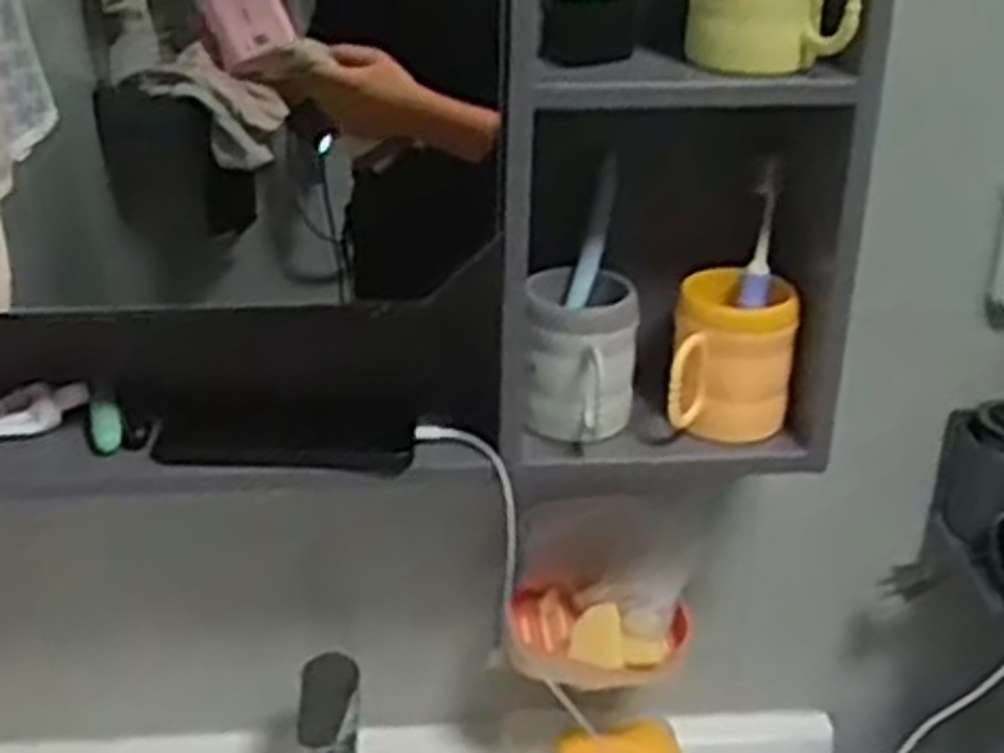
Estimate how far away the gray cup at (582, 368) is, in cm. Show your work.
Edges: (570, 268), (570, 445)
Actual span ~ 11.6 cm
Span in the image = 445 - 268 = 177 px
Focal length ~ 1330 px
Distance from the camera = focal length * actual span / span in the image = 1330 * 11.6 / 177 = 87.2 cm
